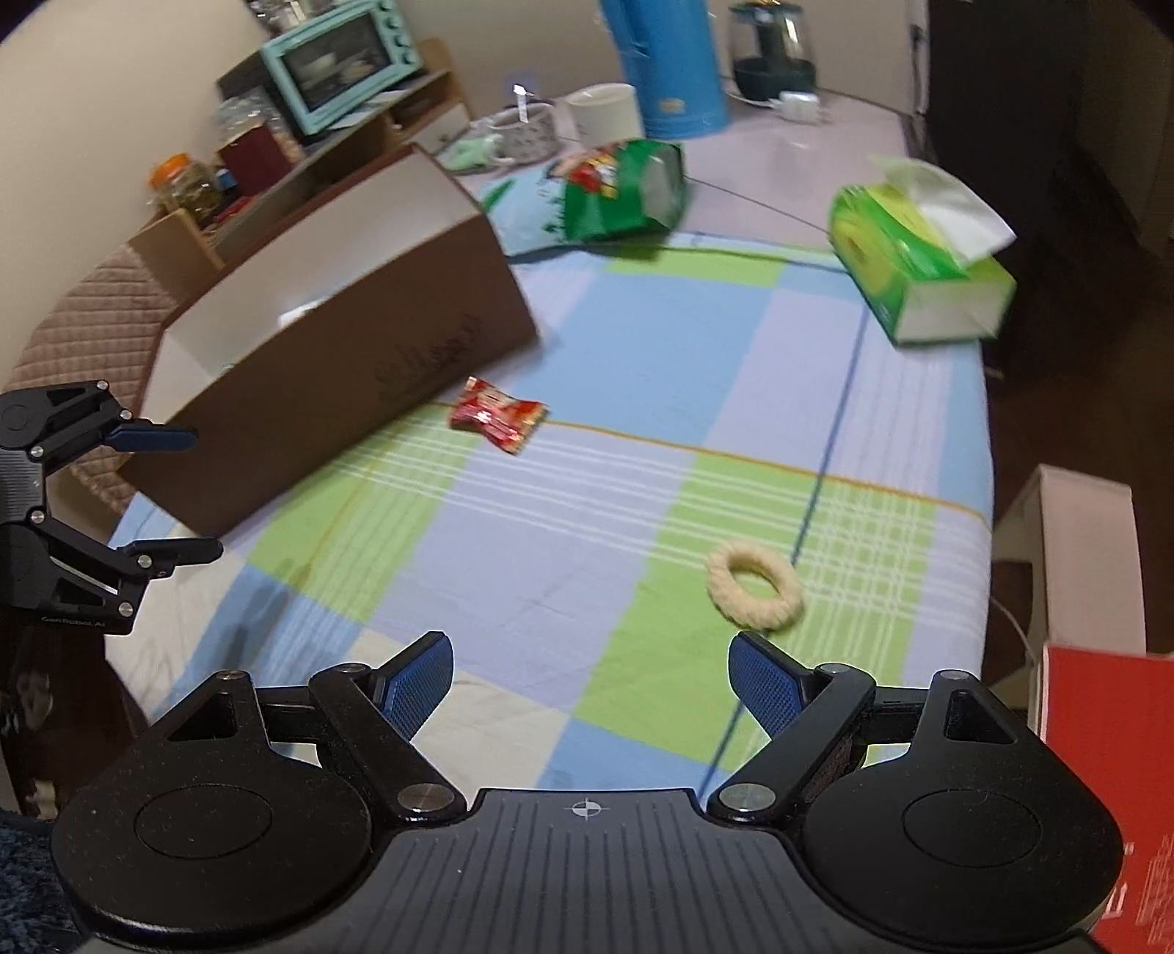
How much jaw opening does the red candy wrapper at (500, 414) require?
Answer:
3.3 centimeters
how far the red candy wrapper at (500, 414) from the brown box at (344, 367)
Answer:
11.8 centimeters
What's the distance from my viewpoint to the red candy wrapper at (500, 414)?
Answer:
36.3 centimeters
